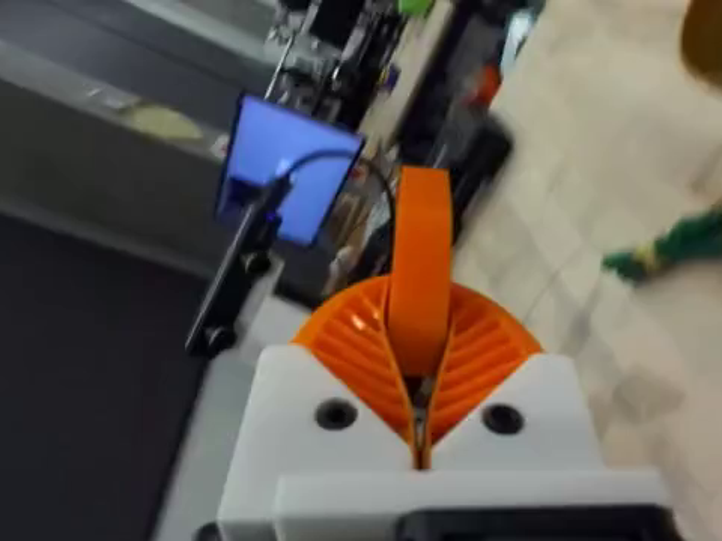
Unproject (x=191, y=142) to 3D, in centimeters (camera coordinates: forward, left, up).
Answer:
(325.0, 97.1, 74.5)

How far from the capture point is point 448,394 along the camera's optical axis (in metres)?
0.150

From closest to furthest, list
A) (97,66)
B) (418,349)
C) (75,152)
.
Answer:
(418,349) < (75,152) < (97,66)

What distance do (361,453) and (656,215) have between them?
0.406m

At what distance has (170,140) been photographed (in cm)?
311.9

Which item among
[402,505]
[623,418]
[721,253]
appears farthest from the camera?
[623,418]

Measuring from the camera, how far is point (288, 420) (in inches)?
5.41

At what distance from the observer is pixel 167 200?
325.2 cm

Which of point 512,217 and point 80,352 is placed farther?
point 80,352

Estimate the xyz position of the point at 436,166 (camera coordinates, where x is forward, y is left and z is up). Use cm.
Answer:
(86.0, -12.1, 16.5)

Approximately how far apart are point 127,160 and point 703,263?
318.0 cm

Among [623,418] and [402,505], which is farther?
[623,418]

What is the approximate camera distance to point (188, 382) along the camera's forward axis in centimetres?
285.3

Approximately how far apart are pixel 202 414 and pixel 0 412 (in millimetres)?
835

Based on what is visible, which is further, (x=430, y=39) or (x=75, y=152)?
(x=75, y=152)

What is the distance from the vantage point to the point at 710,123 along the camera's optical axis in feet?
1.362

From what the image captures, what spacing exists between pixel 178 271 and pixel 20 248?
2.628 ft

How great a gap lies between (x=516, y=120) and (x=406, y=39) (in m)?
2.304

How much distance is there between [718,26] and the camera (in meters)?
0.326

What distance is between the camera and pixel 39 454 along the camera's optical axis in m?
2.237

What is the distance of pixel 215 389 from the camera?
2.961 m

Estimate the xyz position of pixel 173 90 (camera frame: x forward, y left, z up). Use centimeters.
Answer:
(465.0, 153.7, 148.9)

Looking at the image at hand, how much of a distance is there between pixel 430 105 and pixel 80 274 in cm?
205.4
